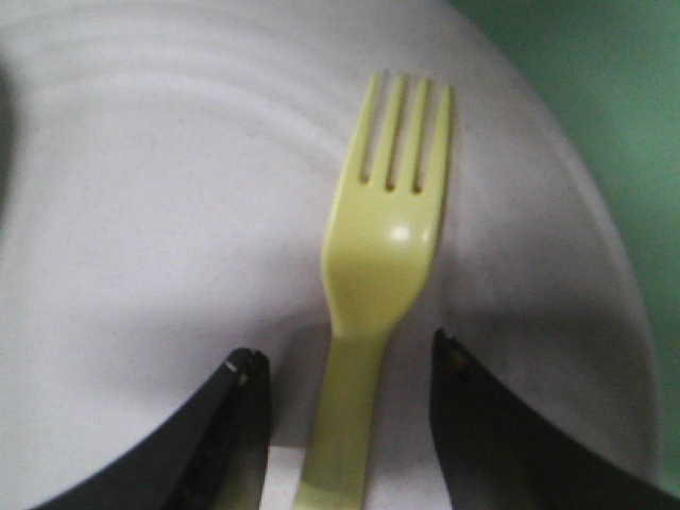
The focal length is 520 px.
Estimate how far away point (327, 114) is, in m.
0.121
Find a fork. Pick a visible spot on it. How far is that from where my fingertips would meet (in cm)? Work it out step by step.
Where the fingertips would meet: pixel (350, 386), depth ~ 11.7 cm
Fork: pixel (372, 296), depth ~ 11.8 cm
Ahead = object depth - fingertip depth = 11.8 - 11.7 = 0.1 cm
Right of the fingertips ~ 0.5 cm
Down from the fingertips ~ -2.0 cm
Straight-line distance = sqrt(ahead**2 + right**2 + down**2) = sqrt(0.1**2 + 0.5**2 + (-2.0)**2) = 2.1 cm
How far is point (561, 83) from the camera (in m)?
0.117
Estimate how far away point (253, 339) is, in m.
0.129
